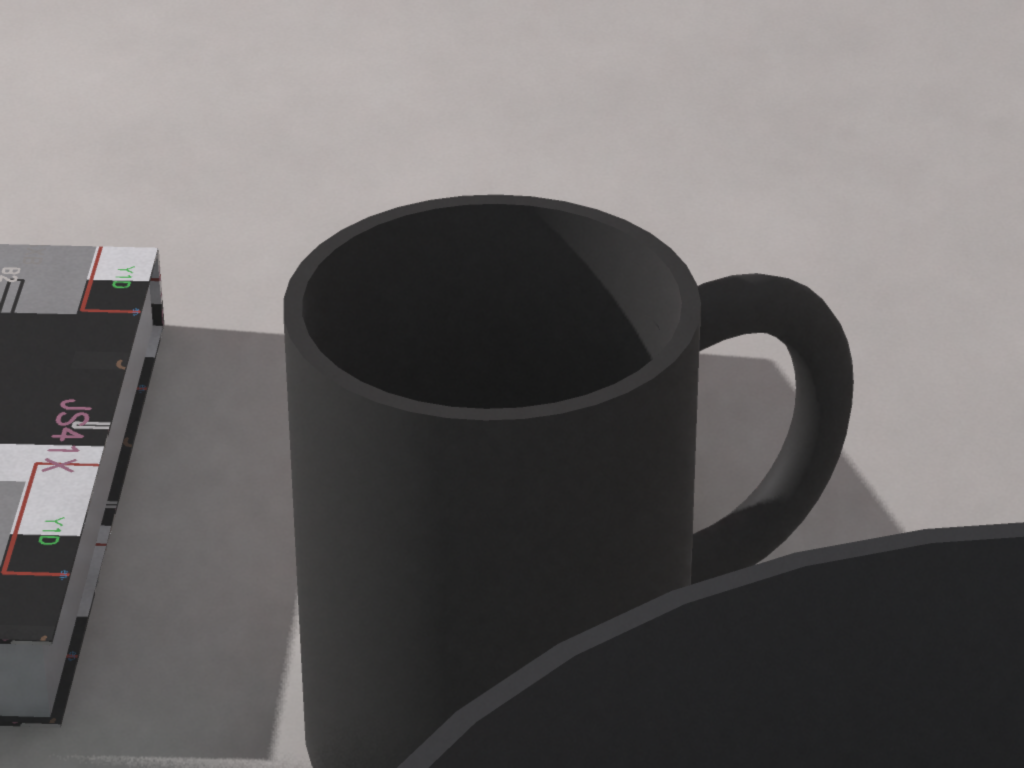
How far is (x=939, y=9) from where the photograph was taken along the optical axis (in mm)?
765

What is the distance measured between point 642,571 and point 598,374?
4.7cm

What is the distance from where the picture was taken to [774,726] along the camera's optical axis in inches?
15.98

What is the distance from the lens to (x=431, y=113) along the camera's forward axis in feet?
2.375

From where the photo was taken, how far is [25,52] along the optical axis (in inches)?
29.48

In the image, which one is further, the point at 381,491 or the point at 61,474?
the point at 61,474

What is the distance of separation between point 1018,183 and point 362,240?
22.7cm

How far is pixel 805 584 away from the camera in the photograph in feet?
1.299

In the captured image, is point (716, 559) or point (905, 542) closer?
point (905, 542)

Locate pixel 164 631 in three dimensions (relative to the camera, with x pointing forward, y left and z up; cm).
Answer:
(56.8, 6.2, -4.4)

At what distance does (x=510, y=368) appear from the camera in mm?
541

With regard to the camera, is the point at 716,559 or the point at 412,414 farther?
the point at 716,559

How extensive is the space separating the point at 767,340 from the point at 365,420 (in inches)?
7.22

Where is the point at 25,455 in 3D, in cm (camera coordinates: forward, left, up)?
(58.0, 8.9, -1.3)

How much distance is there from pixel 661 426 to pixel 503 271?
2.16 inches

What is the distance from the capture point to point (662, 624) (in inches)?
15.24

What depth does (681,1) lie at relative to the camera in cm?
76.9
